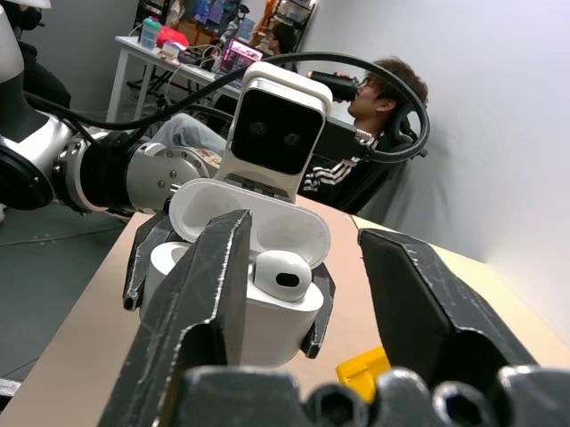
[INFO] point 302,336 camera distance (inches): 4.8
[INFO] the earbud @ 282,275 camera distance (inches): 4.3
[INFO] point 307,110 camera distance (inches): 6.2
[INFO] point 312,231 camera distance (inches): 6.1
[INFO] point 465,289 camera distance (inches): 2.5
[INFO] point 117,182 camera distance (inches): 10.1
